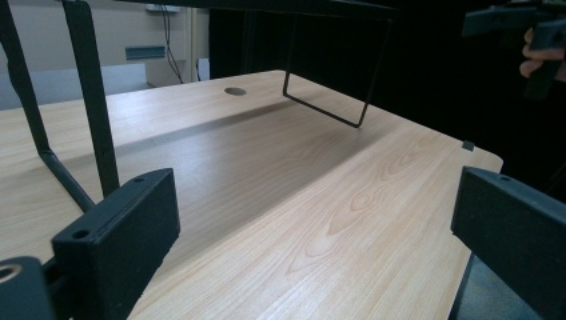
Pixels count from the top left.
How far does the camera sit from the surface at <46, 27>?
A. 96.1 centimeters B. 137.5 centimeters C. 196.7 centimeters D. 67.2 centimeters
B

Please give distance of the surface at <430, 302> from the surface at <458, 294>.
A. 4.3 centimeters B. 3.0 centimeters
A

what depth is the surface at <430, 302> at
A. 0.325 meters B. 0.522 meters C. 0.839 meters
A

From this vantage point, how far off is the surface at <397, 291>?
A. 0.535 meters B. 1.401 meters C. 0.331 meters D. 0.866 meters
C

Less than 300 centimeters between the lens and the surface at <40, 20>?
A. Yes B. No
A

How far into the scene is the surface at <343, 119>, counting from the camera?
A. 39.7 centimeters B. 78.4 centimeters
B

